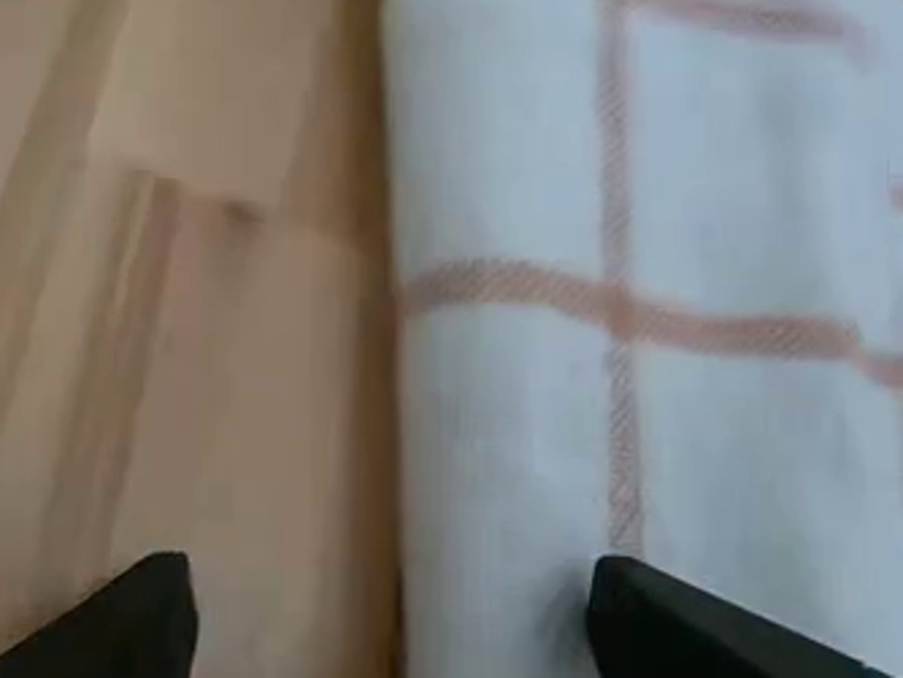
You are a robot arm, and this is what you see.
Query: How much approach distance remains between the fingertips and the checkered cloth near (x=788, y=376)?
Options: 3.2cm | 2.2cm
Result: 3.2cm
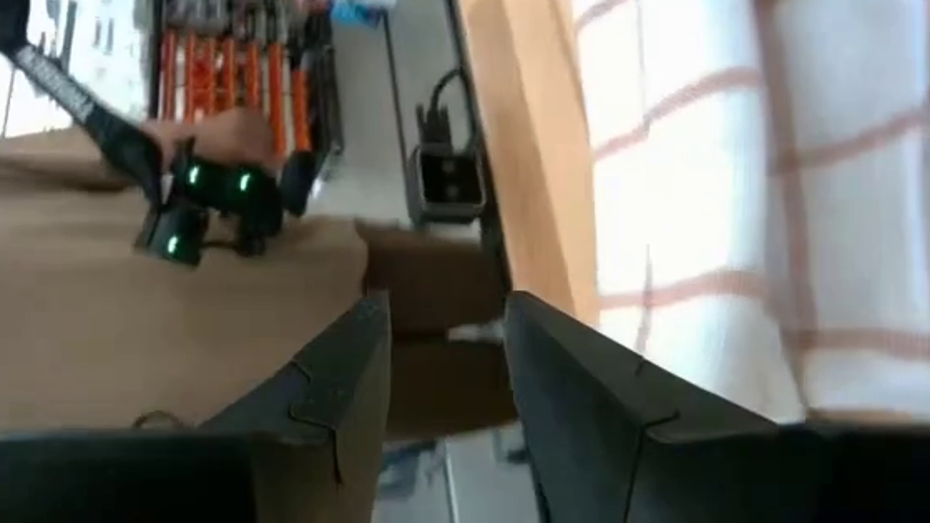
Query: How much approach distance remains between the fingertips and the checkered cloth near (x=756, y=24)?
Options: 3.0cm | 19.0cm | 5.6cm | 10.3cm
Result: 10.3cm
